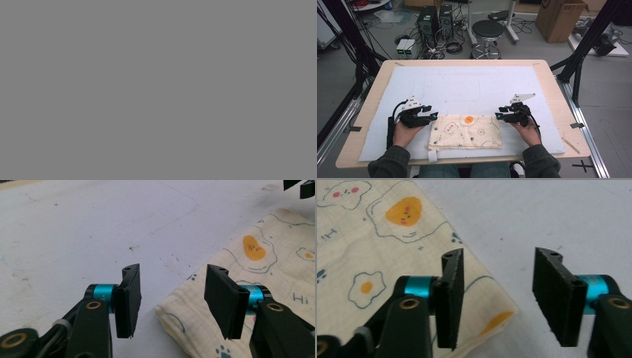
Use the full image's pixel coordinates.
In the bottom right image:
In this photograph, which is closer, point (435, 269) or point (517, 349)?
point (517, 349)

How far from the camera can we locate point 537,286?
10.2 centimetres

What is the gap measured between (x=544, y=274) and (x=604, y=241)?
9.6 centimetres

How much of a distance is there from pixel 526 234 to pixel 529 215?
0.069 ft

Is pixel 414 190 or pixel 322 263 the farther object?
pixel 414 190

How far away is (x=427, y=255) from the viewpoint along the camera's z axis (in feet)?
0.571

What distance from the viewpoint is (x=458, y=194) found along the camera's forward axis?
20.9 cm

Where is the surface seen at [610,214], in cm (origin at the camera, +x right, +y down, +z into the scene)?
(10.7, -4.3, 16.9)

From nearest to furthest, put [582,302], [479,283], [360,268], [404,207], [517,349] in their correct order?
[582,302], [517,349], [479,283], [360,268], [404,207]

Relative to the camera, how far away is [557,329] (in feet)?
0.266

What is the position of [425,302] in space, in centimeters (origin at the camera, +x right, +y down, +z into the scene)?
(-1.5, 1.0, 6.9)

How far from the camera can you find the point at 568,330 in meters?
0.075

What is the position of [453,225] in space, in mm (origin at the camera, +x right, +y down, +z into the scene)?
(-18, -38, 188)

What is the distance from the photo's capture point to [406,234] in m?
0.187

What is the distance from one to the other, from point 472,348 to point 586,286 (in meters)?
0.084

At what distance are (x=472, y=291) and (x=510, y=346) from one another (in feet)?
0.141

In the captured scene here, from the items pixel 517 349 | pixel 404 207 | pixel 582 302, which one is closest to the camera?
pixel 582 302

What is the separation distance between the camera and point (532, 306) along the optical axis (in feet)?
0.462

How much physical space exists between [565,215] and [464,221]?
3.29 inches

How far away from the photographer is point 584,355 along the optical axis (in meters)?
0.121

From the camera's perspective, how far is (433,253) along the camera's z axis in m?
0.173

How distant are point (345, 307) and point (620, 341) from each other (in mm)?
170

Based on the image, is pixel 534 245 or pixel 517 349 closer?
pixel 517 349
